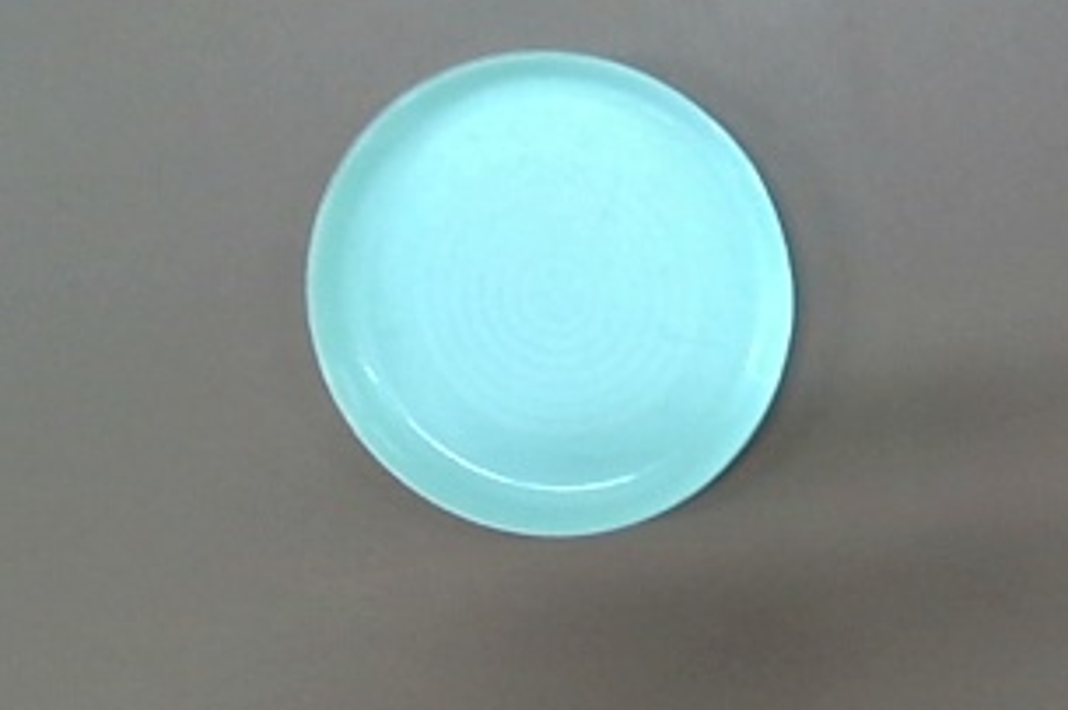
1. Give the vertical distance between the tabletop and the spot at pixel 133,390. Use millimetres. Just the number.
0
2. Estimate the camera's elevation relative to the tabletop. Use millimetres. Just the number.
515
